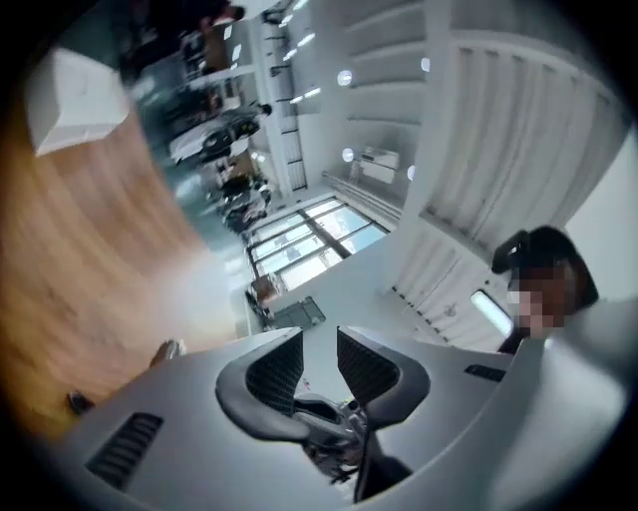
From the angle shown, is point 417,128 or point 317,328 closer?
point 317,328

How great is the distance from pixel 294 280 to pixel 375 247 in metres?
2.41

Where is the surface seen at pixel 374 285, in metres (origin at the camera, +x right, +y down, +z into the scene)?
(1.247, 0.709, 3.245)

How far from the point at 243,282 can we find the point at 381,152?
5694 millimetres

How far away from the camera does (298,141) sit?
5403mm

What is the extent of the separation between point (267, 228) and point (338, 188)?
359.9 cm

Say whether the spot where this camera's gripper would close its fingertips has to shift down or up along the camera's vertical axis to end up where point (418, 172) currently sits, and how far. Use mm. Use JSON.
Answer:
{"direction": "up", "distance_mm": 911}

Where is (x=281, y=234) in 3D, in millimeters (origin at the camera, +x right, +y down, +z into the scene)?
(-1371, -754, 5400)

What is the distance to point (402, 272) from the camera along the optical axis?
2.59 m

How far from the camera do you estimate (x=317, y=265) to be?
430.3 cm

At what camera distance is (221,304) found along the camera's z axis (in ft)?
2.09

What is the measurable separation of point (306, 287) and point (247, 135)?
309.3 centimetres

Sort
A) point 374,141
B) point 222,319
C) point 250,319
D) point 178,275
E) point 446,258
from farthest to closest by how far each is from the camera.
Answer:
point 374,141
point 250,319
point 446,258
point 222,319
point 178,275

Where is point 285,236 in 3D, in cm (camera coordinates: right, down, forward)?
(-120.2, -66.8, 531.8)

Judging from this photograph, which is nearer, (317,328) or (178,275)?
(178,275)

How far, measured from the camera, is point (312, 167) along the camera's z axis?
642.6 cm

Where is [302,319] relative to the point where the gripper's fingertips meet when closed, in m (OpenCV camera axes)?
(-0.335, 1.247, 2.737)

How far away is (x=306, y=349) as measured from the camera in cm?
251.6

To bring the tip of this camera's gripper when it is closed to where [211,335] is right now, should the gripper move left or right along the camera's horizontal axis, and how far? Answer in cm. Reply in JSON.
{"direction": "left", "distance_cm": 39.8}

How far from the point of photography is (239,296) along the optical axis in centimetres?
238.9

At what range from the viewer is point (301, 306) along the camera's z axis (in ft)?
10.00

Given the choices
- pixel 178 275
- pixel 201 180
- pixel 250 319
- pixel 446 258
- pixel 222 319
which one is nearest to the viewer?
pixel 178 275

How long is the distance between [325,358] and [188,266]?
2.70 m

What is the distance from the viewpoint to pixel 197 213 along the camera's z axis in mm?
2018

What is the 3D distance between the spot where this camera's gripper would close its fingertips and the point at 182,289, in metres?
0.55

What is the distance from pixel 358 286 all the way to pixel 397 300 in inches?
35.07

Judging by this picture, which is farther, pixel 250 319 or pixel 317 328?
pixel 317 328
